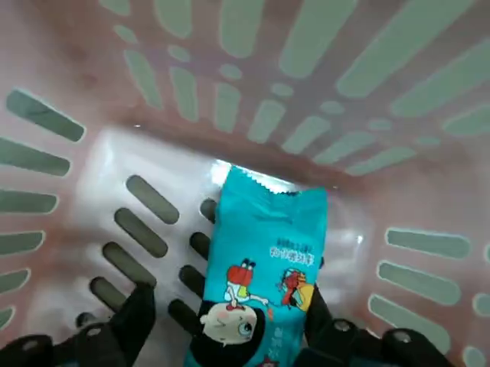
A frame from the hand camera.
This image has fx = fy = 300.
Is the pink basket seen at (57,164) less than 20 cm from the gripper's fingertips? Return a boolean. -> true
